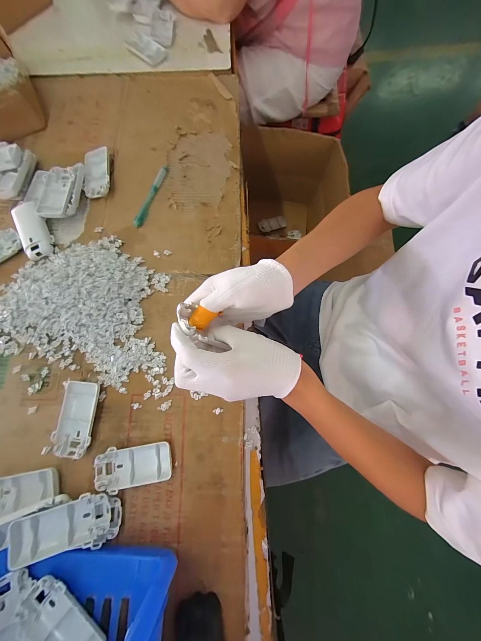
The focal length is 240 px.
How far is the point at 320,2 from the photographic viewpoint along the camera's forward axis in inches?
20.09

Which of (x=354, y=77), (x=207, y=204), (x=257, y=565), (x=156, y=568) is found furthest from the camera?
(x=354, y=77)

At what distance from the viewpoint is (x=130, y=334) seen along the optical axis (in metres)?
0.360

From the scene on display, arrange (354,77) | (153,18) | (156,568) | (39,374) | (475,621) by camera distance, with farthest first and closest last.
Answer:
(354,77) → (475,621) → (153,18) → (39,374) → (156,568)

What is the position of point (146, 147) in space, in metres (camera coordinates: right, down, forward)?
(-0.177, -0.325, 0.453)

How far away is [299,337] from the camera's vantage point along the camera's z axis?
51.2 cm

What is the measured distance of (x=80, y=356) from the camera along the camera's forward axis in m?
0.353

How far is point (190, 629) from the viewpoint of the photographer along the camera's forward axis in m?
0.256

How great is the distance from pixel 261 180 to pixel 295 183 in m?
0.113

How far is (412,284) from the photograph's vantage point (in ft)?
1.091

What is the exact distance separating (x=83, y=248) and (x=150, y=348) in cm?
20.2

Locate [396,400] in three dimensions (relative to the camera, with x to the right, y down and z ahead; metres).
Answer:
(0.241, 0.124, 0.373)

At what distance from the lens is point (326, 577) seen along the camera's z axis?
0.782 metres

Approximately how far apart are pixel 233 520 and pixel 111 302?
0.336 m

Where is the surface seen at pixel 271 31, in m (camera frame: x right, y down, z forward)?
(0.071, -0.662, 0.553)

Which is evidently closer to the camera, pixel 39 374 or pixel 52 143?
pixel 39 374

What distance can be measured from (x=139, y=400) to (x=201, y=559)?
207mm

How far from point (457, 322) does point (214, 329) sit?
10.19 inches

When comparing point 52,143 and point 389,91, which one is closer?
point 52,143

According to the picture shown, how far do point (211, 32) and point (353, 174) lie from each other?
102.2cm

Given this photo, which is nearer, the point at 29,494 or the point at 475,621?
the point at 29,494

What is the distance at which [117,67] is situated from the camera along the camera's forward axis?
0.491 m

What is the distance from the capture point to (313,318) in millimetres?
513
